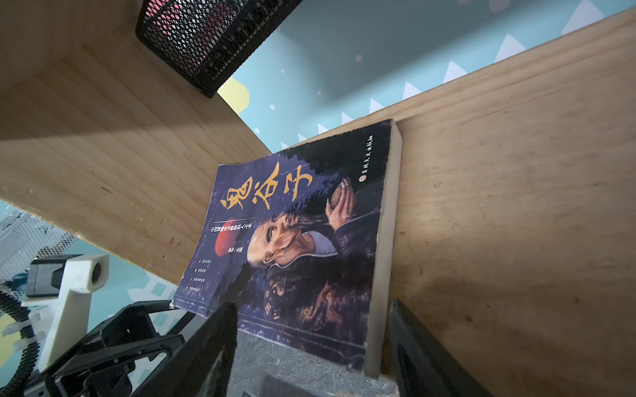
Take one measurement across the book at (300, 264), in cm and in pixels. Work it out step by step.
Physical span: about 13.3 cm
Endpoints: (274, 342), (346, 132)
Apparent span = sqrt((346 - 274)^2 + (342 - 132)^2) = 222 px
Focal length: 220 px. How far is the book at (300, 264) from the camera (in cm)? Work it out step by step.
Distance from the camera = focal length * physical span / apparent span = 220 * 13.3 / 222 = 13.2 cm
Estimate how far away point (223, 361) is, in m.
0.082
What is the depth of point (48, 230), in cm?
42.5
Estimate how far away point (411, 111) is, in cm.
19.2
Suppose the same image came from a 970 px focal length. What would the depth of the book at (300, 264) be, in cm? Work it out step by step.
Distance from the camera = focal length * physical span / apparent span = 970 * 13.3 / 222 = 58.1 cm
